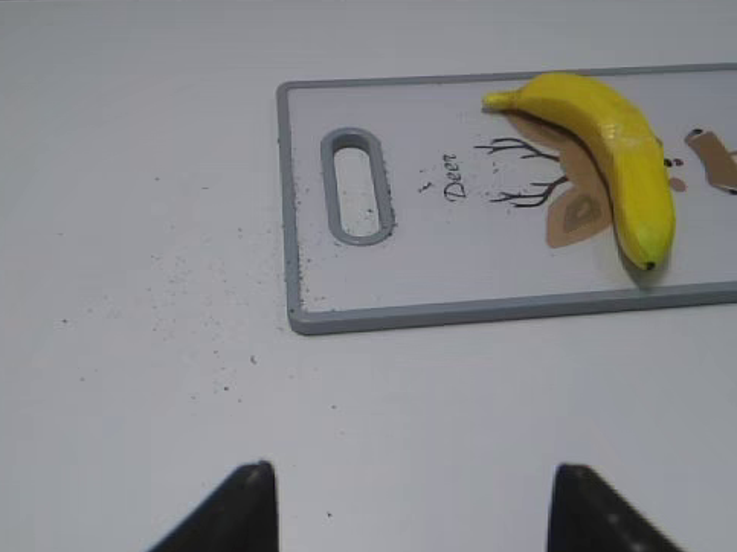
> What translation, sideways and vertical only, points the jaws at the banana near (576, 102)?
11.3 cm right and 3.4 cm up.
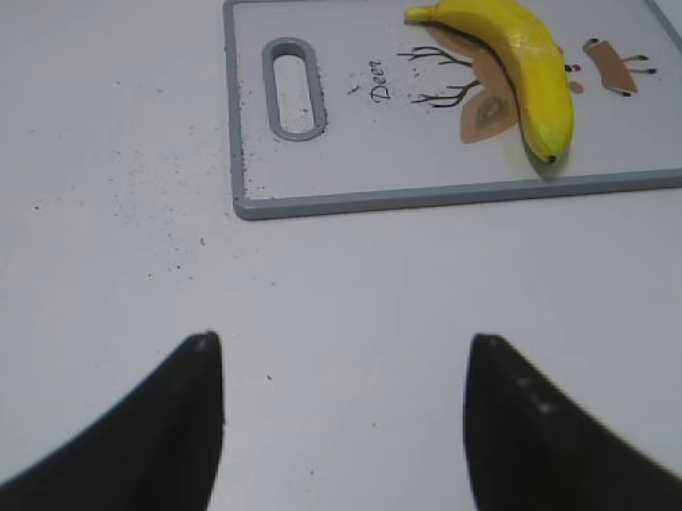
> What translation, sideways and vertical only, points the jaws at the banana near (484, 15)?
11.1 cm right and 3.4 cm up.
